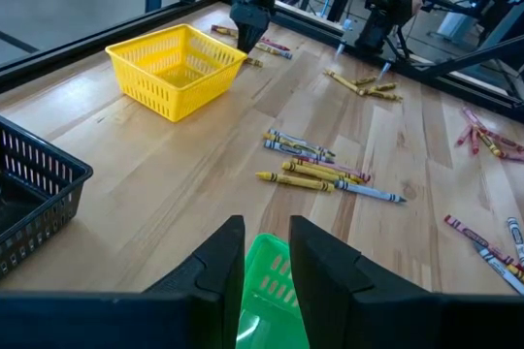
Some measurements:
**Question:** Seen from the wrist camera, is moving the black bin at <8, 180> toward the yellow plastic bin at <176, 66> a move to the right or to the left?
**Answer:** right

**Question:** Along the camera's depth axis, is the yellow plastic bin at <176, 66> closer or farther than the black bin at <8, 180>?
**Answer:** farther

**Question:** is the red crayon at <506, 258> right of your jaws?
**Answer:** Yes

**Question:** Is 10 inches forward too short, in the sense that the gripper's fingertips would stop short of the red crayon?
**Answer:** No

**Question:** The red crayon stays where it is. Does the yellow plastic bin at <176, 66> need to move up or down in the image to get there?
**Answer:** down

